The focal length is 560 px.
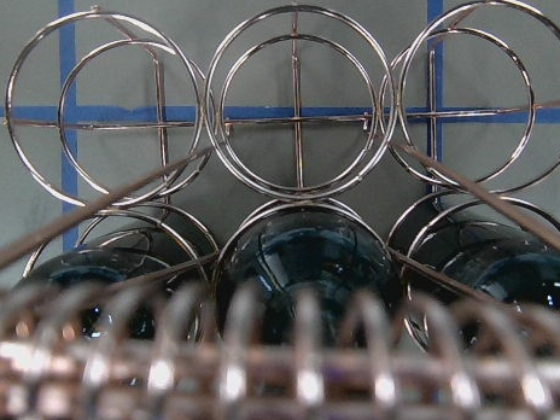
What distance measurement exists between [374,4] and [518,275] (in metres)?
0.218

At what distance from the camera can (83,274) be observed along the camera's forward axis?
0.765ft

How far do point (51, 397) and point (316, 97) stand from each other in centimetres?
27.0

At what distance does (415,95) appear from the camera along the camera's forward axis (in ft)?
1.175

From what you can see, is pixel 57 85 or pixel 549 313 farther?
pixel 57 85

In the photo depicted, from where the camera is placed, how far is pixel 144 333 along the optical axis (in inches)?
8.75

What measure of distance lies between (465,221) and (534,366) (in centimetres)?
18.1

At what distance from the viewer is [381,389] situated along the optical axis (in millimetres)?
105

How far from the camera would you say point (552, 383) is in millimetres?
99

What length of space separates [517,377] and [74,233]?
327 mm

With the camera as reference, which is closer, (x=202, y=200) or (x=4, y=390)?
(x=4, y=390)

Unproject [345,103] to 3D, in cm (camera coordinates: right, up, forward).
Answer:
(4.3, 6.9, 36.0)

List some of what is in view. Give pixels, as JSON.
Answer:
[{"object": "coiled wire handle", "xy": [302, 379]}]

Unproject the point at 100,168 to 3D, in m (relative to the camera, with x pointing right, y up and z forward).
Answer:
(-0.116, 0.027, 0.369)

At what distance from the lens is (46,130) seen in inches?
14.51

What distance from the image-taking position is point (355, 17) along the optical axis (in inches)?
13.96

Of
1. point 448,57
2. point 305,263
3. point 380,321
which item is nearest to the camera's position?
point 380,321

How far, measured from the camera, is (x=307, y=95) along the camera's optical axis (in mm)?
360
